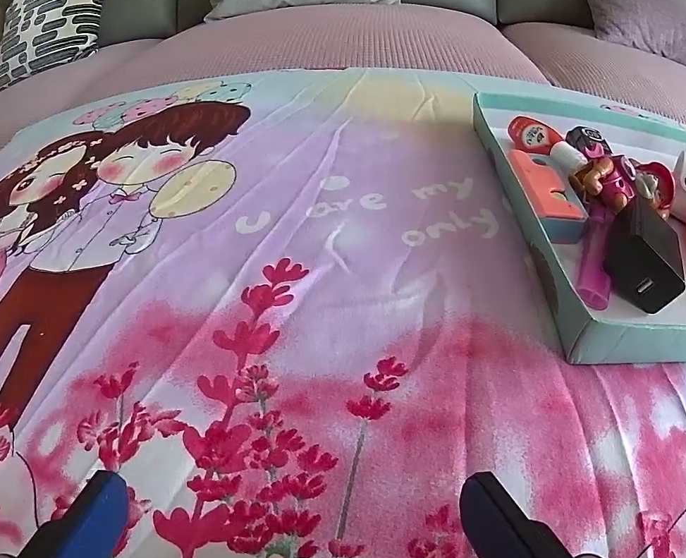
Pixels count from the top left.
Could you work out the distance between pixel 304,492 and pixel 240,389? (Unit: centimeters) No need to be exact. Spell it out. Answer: five centimetres
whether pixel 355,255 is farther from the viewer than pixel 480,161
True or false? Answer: false
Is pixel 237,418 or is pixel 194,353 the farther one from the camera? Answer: pixel 194,353
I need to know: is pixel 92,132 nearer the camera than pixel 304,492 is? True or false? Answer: false
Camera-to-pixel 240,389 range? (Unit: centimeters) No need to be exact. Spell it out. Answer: seventeen centimetres
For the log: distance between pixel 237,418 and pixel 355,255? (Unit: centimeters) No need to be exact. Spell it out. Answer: eleven centimetres
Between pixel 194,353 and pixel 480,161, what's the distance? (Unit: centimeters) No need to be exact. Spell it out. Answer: twenty-three centimetres
